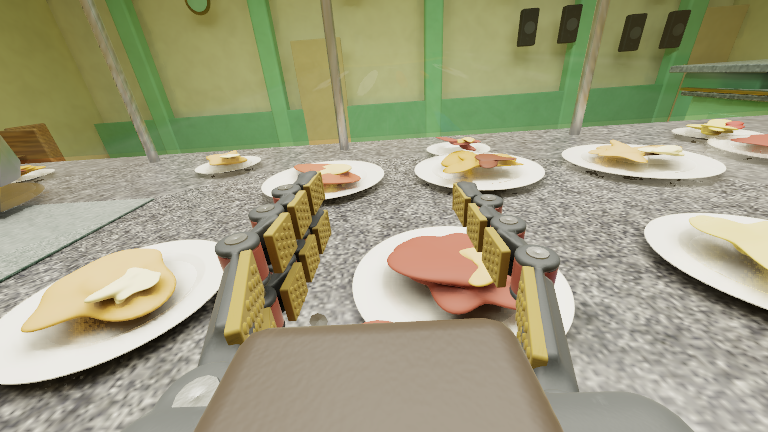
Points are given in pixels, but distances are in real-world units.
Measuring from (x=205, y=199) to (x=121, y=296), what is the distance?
60.9 cm

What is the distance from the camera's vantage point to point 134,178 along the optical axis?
130.3 centimetres

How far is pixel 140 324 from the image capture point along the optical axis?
468mm

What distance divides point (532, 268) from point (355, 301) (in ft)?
1.303

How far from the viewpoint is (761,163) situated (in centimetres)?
95.1

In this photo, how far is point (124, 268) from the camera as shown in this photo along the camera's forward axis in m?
0.528

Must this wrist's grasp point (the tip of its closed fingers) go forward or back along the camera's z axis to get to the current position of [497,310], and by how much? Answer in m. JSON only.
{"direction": "forward", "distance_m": 0.276}

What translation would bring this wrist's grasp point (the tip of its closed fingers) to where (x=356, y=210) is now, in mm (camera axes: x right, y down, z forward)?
(-83, -13, 664)

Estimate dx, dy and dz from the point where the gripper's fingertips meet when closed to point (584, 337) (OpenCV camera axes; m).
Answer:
(0.277, 0.172, 0.234)

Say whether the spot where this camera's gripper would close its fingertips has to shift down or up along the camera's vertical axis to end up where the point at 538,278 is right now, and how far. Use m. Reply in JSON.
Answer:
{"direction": "down", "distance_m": 0.023}

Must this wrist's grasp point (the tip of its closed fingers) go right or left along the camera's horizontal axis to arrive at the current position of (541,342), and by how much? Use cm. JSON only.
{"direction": "right", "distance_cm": 3.6}

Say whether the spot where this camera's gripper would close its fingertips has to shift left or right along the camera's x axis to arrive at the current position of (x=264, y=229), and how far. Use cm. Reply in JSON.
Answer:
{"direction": "left", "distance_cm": 5.0}

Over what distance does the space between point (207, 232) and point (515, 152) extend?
3.949ft

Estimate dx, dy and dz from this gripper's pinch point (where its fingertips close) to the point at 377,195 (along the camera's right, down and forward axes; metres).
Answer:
(-0.024, -0.063, 0.757)

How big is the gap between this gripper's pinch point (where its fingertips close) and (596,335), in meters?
0.414

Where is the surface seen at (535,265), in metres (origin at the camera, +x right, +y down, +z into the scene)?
(0.052, 0.017, 0.100)

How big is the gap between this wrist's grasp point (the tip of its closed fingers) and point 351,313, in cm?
35.0

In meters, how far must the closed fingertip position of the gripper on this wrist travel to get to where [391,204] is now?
0.687

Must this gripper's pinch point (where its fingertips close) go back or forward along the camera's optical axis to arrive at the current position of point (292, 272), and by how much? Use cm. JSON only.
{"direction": "back", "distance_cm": 4.0}

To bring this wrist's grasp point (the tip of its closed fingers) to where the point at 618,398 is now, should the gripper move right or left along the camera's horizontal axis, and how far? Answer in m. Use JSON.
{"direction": "right", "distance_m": 0.033}
